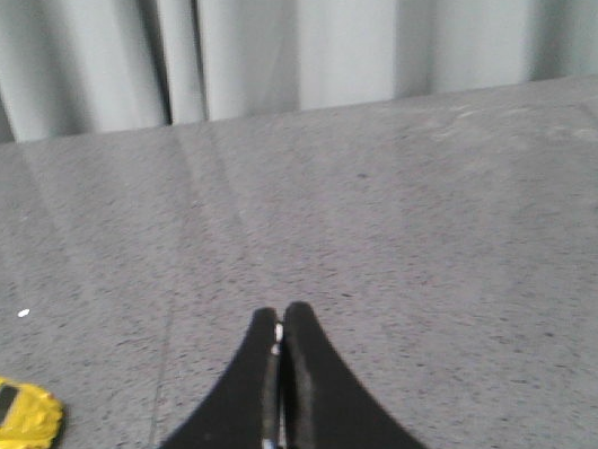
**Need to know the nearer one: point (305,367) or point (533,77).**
Point (305,367), I think.

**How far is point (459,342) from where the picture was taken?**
Close to 13.6 inches.

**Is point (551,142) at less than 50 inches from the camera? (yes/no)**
yes

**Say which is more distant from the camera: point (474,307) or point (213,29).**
I'd go with point (213,29).

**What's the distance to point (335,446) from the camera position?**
2.7 inches from the camera.

